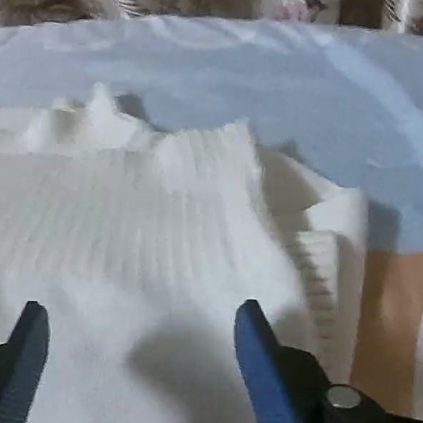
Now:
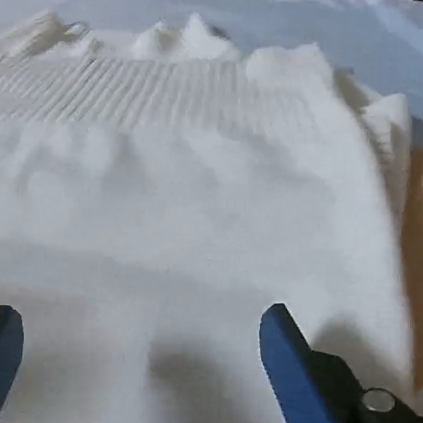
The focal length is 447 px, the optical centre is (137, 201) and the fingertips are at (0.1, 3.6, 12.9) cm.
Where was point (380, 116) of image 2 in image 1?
[323, 233]
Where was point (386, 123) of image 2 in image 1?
[331, 243]
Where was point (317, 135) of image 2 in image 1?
[235, 278]
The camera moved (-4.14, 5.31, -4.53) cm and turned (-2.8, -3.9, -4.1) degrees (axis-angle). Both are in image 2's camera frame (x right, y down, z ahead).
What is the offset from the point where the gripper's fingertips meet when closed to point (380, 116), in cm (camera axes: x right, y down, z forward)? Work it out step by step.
Match in image 1: (323, 233)
Lens distortion: too large to triangulate
Depth by eye ≈ 19.6 cm
Right of the camera ≈ 12.1 cm
Down from the camera ≈ -4.2 cm
From the fingertips = (right, down, depth) - fingertips = (12.1, -4.2, 19.6) - (0.1, 3.6, 12.9) = (12.0, -7.8, 6.7) cm
If I closed now, would that point be between the fingertips? no
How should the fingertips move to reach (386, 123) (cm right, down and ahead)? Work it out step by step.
Match in image 1: (331, 243)
Lens distortion: too large to triangulate
Depth by eye ≈ 19.1 cm
Right of the camera ≈ 12.2 cm
Down from the camera ≈ -3.8 cm
From the fingertips = (right, down, depth) - fingertips = (12.2, -3.8, 19.1) - (0.1, 3.6, 12.9) = (12.1, -7.4, 6.2) cm
If I closed now, would that point be between the fingertips? no
